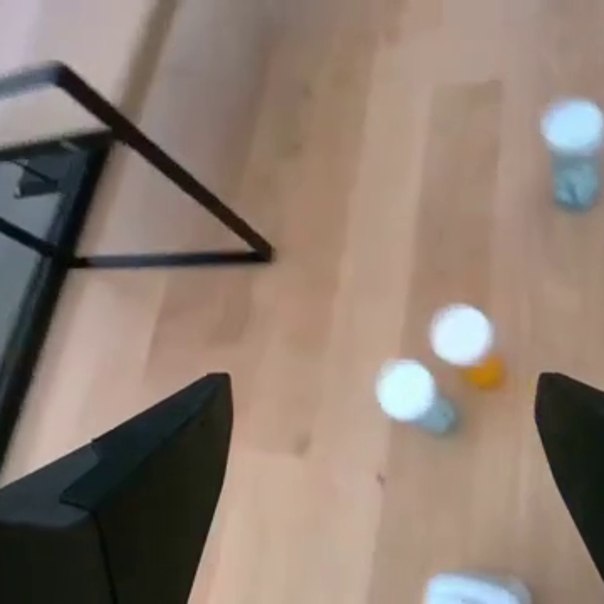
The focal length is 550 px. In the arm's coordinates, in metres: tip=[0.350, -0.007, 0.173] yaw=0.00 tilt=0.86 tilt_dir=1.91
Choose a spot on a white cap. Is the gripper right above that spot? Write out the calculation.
White cap: pixel (463, 329)
Where the gripper would land: (492, 497)
Offset right in the image ≈ 0.003 m
Offset up in the image ≈ 0.063 m
Image right, in the arm's axes = (cos(yaw), sin(yaw)) = (cos(0.00), sin(0.00)) = (1.000, 0.000)
Image up, in the arm's axes = (-sin(yaw), cos(yaw)) = (0.000, 1.000)
Move = offset right × image right + offset up × image up = 0.003 × (1.000, 0.000) + 0.063 × (0.000, 1.000) = (0.003, 0.063) m
Target = tip + move = (0.350, -0.007) + (0.003, 0.063) = (0.353, 0.056) m
Distance to move = √(0.003² + 0.063²) = 0.063 m
Lined up (within 0.02 m)? 0.063 ≥ 0.02, so no
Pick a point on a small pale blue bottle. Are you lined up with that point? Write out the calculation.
Small pale blue bottle: pixel (574, 119)
Where the gripper would land: (492, 497)
Offset right in the image ≈ 0.066 m
Offset up in the image ≈ 0.156 m
Image right, in the arm's axes = (cos(yaw), sin(yaw)) = (cos(0.00), sin(0.00)) = (1.000, 0.000)
Image up, in the arm's axes = (-sin(yaw), cos(yaw)) = (0.000, 1.000)
Move = offset right × image right + offset up × image up = 0.066 × (1.000, 0.000) + 0.156 × (0.000, 1.000) = (0.066, 0.156) m
Target = tip + move = (0.350, -0.007) + (0.066, 0.156) = (0.416, 0.149) m
Distance to move = √(0.066² + 0.156²) = 0.169 m
Lined up (within 0.02 m)? 0.169 ≥ 0.02, so no
